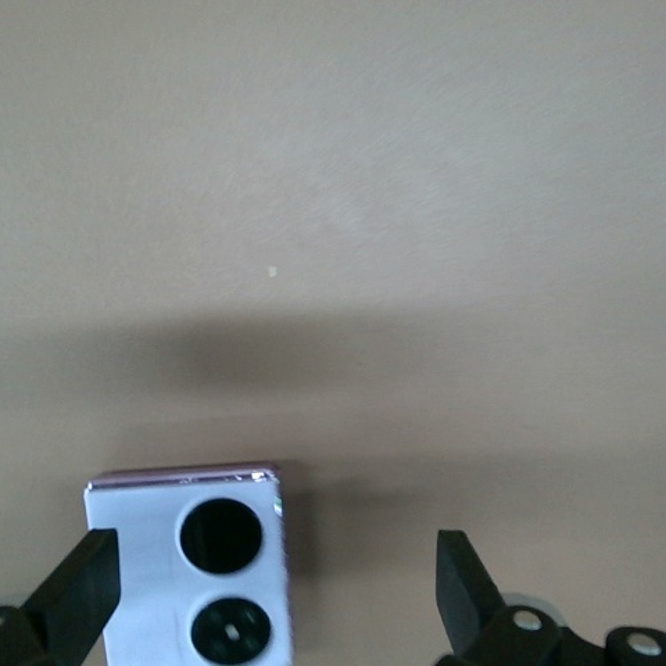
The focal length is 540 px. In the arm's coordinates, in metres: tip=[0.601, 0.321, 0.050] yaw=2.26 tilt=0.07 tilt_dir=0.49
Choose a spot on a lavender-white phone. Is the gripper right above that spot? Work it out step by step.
Lavender-white phone: pixel (193, 569)
Going straight down, the gripper lands at: (289, 470)
Offset right in the image ~ -0.037 m
Offset up in the image ~ -0.032 m
Image right, in the arm's axes = (cos(yaw), sin(yaw)) = (cos(2.26), sin(2.26)) = (-0.636, 0.772)
Image up, in the arm's axes = (-sin(yaw), cos(yaw)) = (-0.772, -0.636)
Move = offset right * image right + offset up * image up = -0.037 * (-0.636, 0.772) + (-0.032) * (-0.772, -0.636) = (0.048, -0.008) m
Goal = tip + move = (0.601, 0.321) + (0.048, -0.008) = (0.649, 0.313) m
Distance to move = sqrt(0.048**2 + (-0.008)**2) = 0.049 m
Lined up (within 0.02 m)? 0.049 >= 0.02, so no
